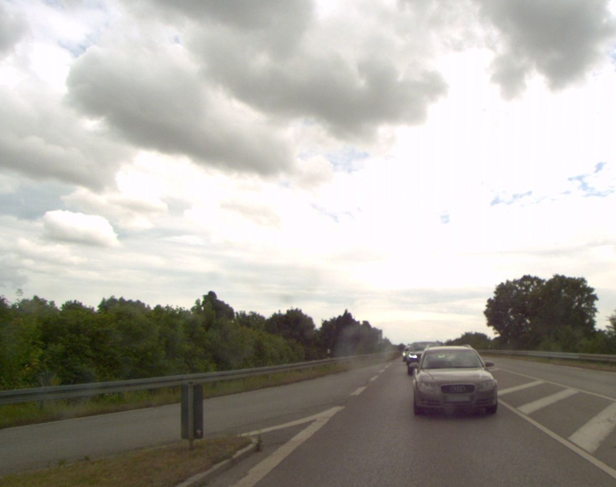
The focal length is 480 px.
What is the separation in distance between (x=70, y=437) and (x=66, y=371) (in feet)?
42.0

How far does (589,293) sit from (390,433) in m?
46.0

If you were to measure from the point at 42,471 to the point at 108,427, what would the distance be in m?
4.12

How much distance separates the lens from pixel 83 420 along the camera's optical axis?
12555mm

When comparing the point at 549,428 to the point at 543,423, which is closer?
the point at 549,428

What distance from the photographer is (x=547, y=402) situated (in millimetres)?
10605

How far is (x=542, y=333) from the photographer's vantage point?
45.1 m

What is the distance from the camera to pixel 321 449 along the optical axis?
23.6ft

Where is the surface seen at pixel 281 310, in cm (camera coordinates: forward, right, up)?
(7859, -367, -1071)

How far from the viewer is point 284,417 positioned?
10825 mm

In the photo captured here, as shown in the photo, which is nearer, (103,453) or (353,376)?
(103,453)

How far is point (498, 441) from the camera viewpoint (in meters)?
6.80

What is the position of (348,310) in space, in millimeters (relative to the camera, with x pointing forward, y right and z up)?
(72867, 6422, -10002)

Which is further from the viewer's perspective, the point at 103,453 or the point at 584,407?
the point at 584,407

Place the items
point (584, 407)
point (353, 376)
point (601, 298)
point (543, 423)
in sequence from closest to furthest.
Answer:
point (543, 423)
point (584, 407)
point (353, 376)
point (601, 298)

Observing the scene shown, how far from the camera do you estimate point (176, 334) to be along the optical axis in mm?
30105

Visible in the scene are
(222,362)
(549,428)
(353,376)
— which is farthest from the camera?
(222,362)

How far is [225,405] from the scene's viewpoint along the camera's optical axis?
14264 millimetres

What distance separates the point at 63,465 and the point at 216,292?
42642 mm

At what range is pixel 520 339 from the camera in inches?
1972

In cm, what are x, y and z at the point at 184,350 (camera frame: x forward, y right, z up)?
(3015, -713, -651)

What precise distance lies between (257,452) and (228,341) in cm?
3165

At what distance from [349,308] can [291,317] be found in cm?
1012
